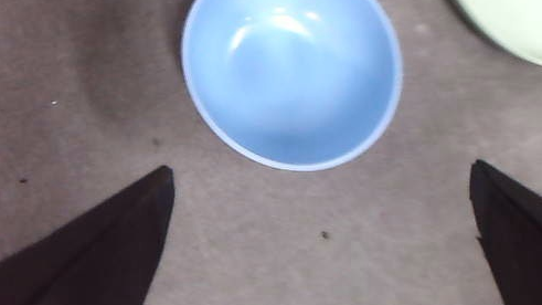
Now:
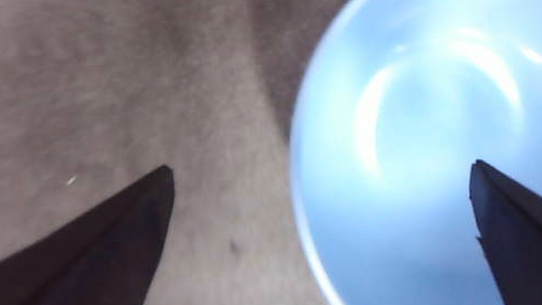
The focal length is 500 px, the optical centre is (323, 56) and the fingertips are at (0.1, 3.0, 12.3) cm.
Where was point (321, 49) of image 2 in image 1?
[189, 20]
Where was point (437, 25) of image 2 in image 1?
[262, 7]
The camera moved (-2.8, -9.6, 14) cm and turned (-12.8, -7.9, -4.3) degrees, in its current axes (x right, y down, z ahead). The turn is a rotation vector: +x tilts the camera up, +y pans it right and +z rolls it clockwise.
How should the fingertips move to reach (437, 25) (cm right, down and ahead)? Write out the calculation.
Same point in image 1: (262, 7)
Lens distortion: small
With the camera's turn undone = (262, 7) rotated by (12.8, 7.9, 4.3) degrees = (339, -112)
Shift in y = -112 − 25 = -137 px
Pixels from centre = -112 − 56 = -168 px
Depth = (focal length × move down − pixels from centre × move ahead) ÷ shift = (500 × (-9.6) − (-168) × 14) ÷ (-137) = (-4800 − (-2352)) ÷ (-137) = -2448 ÷ (-137) = 17.9 cm
Right of the camera = (x − centre x) × depth ÷ focal length = (437 − 323) × 17.9 ÷ 500 = 4.1 cm
Down from the camera = (y − centre y) × depth ÷ focal length = (25 − 56) × 17.9 ÷ 500 = -1.1 cm
Offset = (right, down, depth) − fingertips = (4.1, -1.1, 17.9) − (0.1, 3.0, 12.3) = (4.0, -4.1, 5.6) cm
Between the fingers? no
